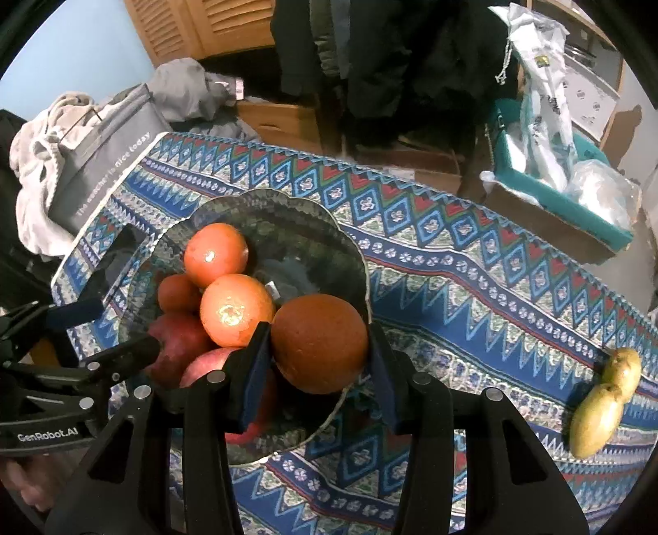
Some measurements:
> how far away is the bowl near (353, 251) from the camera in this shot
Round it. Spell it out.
nineteen centimetres
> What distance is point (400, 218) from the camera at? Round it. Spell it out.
twenty-four centimetres
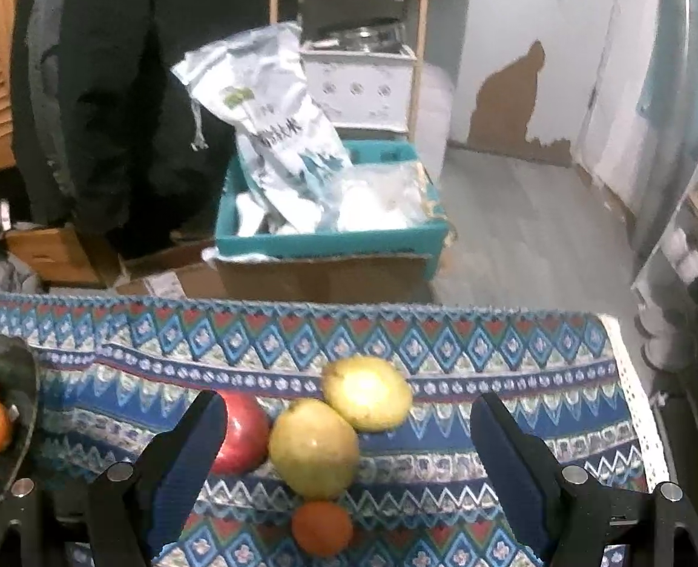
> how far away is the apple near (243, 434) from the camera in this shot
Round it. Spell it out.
twenty-five centimetres
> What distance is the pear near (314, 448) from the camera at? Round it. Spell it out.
twenty-five centimetres
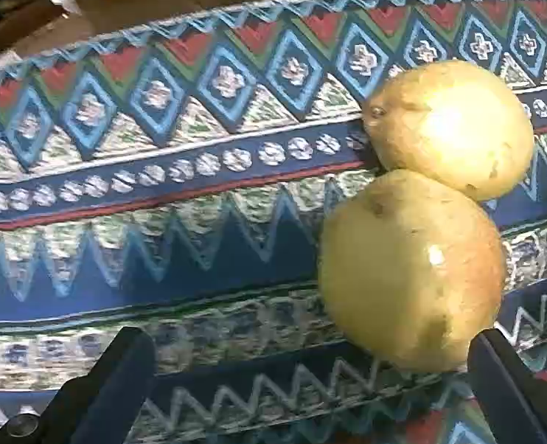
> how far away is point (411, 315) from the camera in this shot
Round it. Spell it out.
fourteen centimetres
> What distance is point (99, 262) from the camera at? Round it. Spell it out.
twenty centimetres
